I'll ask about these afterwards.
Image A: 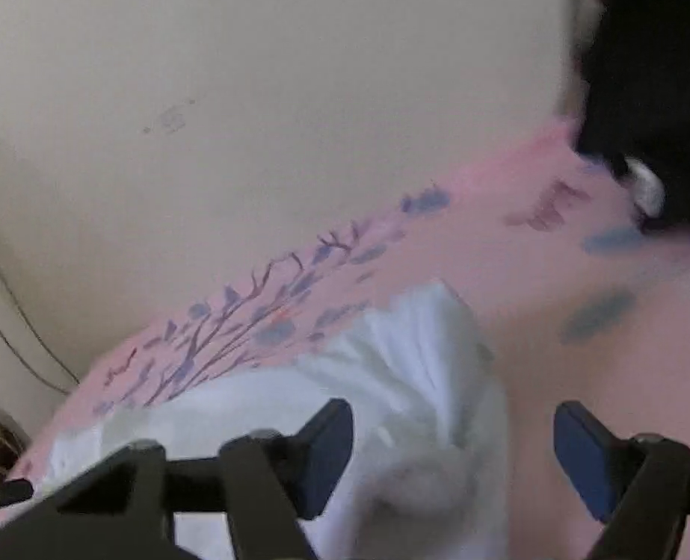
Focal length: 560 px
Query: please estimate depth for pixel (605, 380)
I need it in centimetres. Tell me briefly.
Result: Maybe 21.4 centimeters.
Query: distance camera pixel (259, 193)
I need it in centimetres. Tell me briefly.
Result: About 58.6 centimeters from the camera.
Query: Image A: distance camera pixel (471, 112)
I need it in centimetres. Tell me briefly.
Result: Pixel (471, 112) sits about 46.6 centimeters away.
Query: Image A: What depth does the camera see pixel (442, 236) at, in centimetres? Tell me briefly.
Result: Roughly 45.9 centimeters.
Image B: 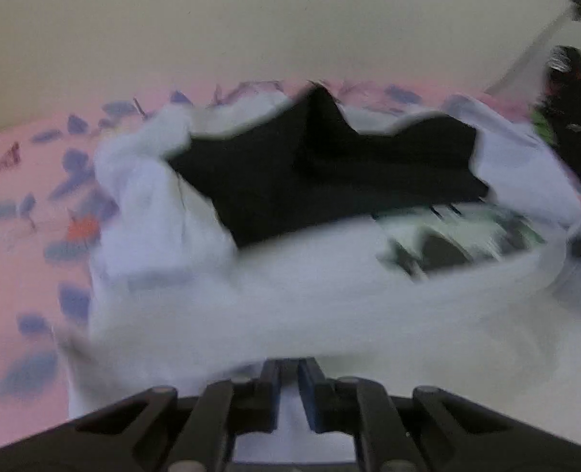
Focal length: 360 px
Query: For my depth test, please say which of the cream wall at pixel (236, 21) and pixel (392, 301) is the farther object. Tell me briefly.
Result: That's the cream wall at pixel (236, 21).
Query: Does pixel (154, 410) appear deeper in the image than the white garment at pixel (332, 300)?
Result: no
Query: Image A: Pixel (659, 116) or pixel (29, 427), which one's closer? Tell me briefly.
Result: Going with pixel (659, 116).
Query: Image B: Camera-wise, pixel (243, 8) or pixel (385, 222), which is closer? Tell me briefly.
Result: Pretty sure it's pixel (385, 222).
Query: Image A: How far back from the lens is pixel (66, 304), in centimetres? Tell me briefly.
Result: The depth is 81.0 centimeters.
